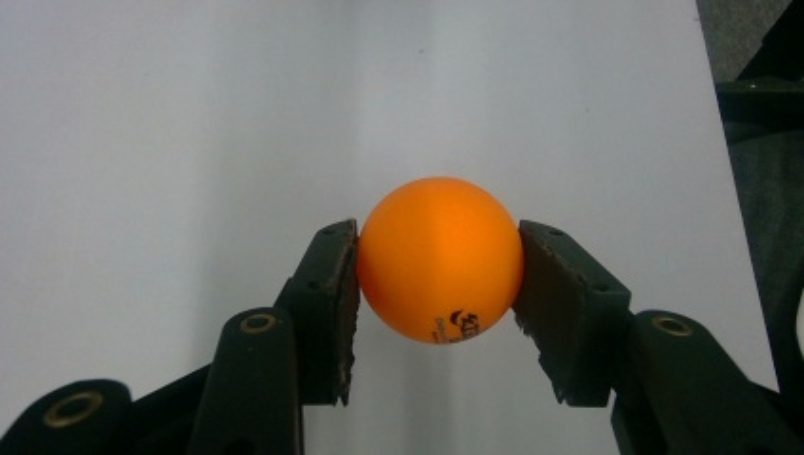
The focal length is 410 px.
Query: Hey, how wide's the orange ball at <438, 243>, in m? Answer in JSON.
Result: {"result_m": 0.033}
